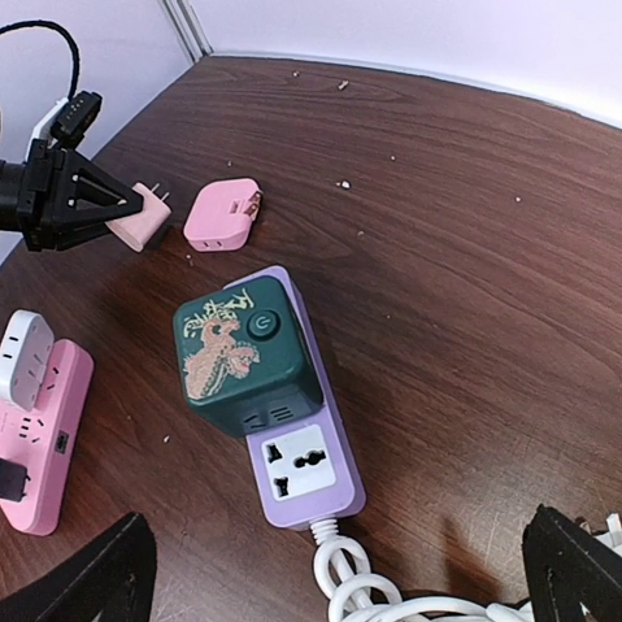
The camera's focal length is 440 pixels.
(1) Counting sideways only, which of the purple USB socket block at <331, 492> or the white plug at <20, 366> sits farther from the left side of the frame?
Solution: the purple USB socket block
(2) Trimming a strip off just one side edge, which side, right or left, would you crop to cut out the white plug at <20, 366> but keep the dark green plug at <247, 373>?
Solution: left
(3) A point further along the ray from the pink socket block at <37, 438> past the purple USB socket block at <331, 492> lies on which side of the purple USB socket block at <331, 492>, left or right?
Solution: right
